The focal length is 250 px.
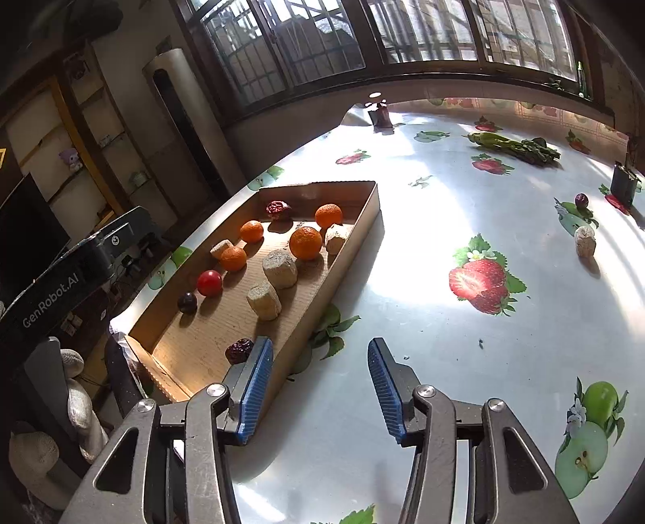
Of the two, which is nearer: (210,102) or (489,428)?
(489,428)

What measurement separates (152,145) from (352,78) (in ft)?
5.013

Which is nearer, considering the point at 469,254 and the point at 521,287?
the point at 521,287

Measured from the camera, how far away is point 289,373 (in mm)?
185

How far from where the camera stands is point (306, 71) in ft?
4.276

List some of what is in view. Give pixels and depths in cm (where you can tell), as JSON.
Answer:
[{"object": "red tomato", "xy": [210, 282], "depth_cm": 26.7}, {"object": "shallow cardboard tray", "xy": [347, 258], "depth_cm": 23.1}, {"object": "dark date", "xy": [581, 200]}, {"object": "dark plum", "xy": [188, 302], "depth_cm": 26.5}]

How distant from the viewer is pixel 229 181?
1.825 metres

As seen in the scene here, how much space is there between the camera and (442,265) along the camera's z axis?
8.20 inches

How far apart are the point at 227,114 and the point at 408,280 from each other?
2.240m

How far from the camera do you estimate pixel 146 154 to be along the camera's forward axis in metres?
1.398

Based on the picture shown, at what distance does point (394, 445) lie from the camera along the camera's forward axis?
0.409 ft

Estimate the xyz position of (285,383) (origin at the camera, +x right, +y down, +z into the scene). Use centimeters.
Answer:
(-2.6, 8.2, 18.0)

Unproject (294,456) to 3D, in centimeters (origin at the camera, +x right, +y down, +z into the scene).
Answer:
(-1.6, 12.2, 13.7)

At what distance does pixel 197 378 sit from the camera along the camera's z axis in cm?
20.3

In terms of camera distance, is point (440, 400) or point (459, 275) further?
point (459, 275)

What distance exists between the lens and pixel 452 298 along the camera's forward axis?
0.598 feet

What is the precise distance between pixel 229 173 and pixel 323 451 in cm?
206.6

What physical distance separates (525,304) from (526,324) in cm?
2.0
